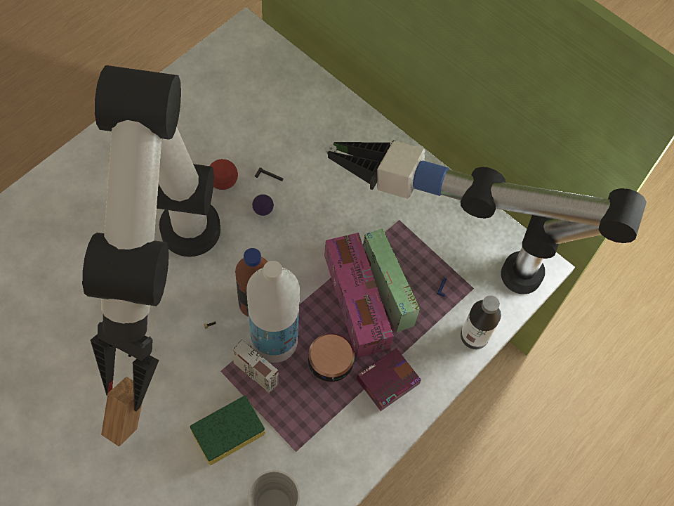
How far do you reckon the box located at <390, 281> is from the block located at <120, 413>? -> 56 centimeters
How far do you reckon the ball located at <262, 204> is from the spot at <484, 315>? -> 49 centimeters
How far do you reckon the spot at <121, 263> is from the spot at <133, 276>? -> 2 centimeters
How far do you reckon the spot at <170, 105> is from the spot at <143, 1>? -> 175 centimeters
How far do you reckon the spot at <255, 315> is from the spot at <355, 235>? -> 32 centimeters
